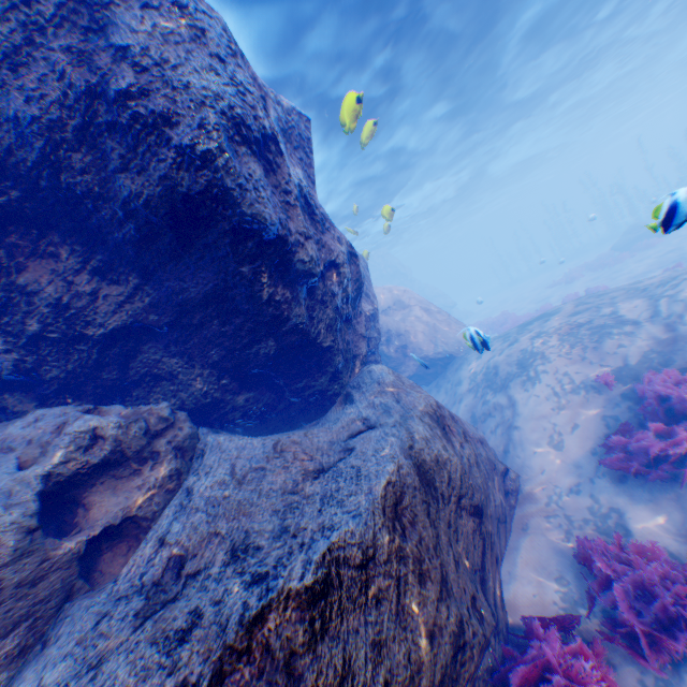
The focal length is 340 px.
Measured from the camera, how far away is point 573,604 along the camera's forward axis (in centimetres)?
458

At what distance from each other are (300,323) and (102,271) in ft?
8.36

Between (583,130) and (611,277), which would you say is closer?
(611,277)

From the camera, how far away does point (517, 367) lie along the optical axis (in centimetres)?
955

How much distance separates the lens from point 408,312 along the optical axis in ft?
51.4

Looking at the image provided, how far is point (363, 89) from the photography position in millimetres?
13375

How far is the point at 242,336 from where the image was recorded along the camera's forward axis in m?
5.07

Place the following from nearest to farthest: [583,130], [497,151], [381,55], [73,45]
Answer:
[73,45], [381,55], [497,151], [583,130]

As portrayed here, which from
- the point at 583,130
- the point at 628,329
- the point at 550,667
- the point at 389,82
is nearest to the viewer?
the point at 550,667

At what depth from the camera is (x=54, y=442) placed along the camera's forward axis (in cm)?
367

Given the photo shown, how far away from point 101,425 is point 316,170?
1667cm

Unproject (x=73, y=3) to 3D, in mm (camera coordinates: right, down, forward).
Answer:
(-2651, -3336, 3373)

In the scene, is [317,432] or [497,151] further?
[497,151]

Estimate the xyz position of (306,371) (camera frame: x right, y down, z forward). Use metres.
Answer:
(-0.65, 0.50, 6.06)

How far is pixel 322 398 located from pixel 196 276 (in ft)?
10.5

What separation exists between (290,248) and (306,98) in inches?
426

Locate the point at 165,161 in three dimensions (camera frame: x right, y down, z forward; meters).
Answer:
(-1.82, -1.86, 3.51)

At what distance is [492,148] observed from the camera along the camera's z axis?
28.7 meters

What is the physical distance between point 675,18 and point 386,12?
1022 inches

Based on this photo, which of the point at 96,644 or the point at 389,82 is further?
the point at 389,82

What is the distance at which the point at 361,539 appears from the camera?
2.67 meters

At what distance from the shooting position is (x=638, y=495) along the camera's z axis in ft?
18.0

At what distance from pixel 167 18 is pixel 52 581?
5.70 m
